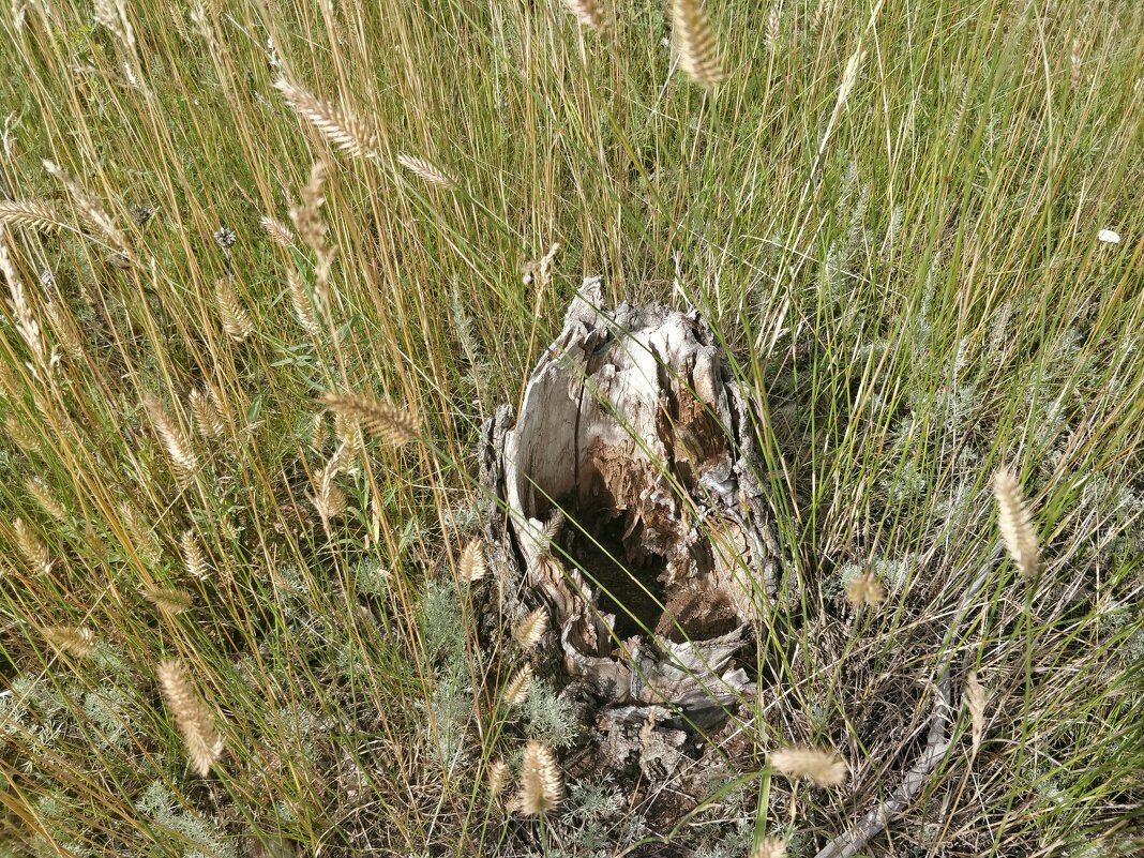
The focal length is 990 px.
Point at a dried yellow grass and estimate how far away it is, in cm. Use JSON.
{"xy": [190, 718], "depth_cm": 39.3}
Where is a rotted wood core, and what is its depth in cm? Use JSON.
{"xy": [636, 512], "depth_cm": 69.7}
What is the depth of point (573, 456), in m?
0.702
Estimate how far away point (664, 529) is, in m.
0.682
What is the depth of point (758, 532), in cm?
62.3
